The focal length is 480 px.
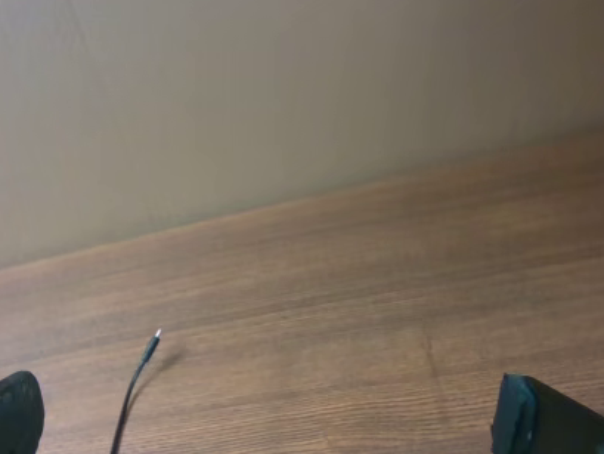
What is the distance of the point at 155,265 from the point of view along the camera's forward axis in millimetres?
558

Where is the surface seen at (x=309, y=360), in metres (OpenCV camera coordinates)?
(0.005, 0.100, 0.363)

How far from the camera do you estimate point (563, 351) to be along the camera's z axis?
1.039 feet

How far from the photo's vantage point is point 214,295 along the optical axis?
472 mm

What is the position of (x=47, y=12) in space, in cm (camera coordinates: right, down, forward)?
(-28.6, -24.1, 51.7)

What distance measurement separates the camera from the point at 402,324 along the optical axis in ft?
1.229

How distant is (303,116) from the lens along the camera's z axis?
23.03 inches

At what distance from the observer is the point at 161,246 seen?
1.963 ft

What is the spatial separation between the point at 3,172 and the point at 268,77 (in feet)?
1.213

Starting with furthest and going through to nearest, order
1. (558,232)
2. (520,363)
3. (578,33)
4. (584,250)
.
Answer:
(578,33) → (558,232) → (584,250) → (520,363)

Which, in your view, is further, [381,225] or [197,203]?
[197,203]

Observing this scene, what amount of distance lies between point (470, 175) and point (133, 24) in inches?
16.65

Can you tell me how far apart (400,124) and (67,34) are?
407 millimetres

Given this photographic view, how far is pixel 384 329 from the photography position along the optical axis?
374 mm

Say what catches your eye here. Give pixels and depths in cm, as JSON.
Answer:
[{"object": "plain beige wall", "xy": [251, 76], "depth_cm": 56.0}]

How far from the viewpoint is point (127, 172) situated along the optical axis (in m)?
0.612

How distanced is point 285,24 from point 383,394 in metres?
0.406

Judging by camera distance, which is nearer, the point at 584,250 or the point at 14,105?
the point at 584,250
